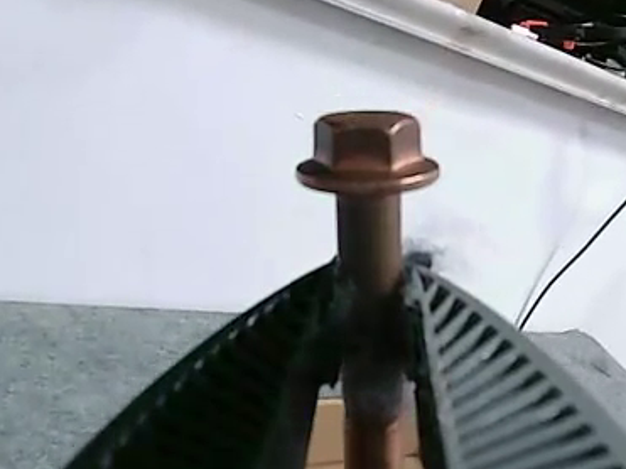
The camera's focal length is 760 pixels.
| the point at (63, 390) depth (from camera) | 42.7 cm |
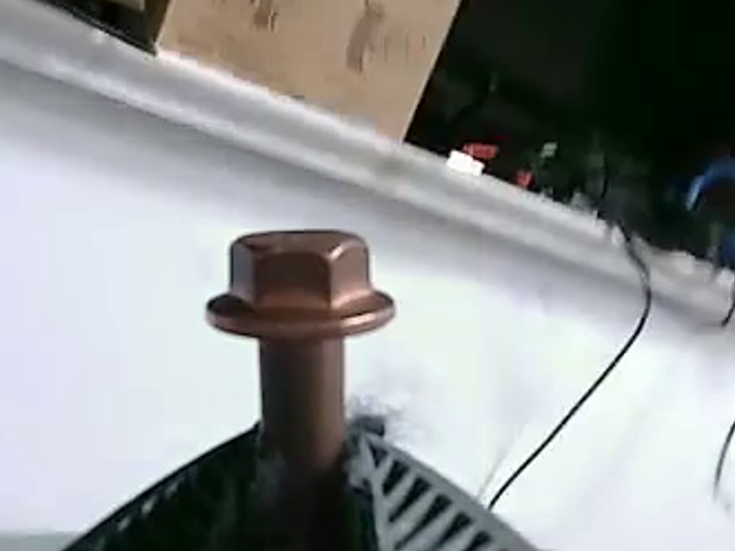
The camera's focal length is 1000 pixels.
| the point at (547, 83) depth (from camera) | 84.0 cm |
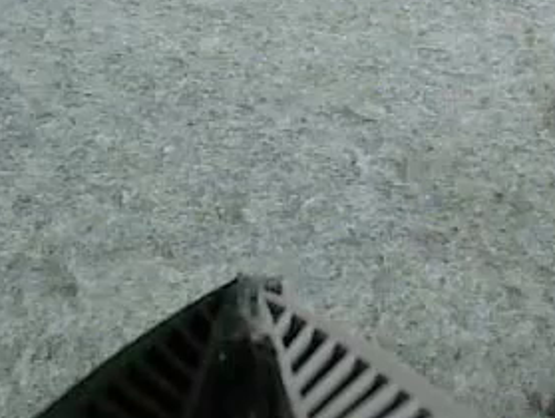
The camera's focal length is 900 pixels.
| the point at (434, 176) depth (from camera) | 32.4 cm |
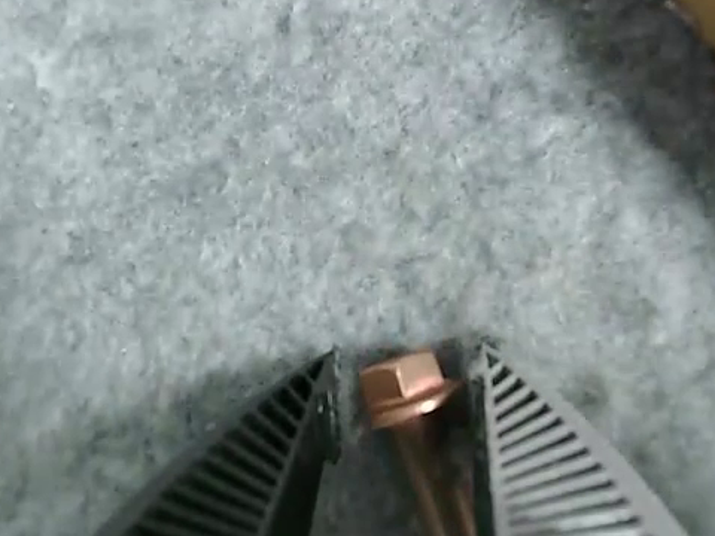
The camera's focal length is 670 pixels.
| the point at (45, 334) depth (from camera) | 13.3 cm |
